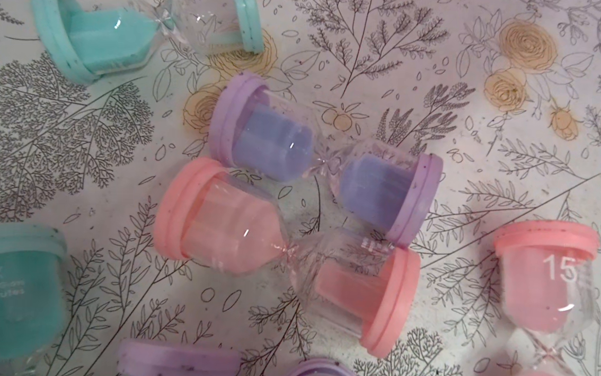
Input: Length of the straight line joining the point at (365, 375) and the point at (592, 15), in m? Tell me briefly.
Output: Roughly 0.262 m.
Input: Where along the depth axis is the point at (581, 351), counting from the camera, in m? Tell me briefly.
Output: I'd say 0.154 m.
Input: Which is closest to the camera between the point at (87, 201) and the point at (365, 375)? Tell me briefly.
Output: The nearer one is the point at (365, 375).
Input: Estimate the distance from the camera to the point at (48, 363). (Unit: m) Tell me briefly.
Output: It's about 0.162 m away.
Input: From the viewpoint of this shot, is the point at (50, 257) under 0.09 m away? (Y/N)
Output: N
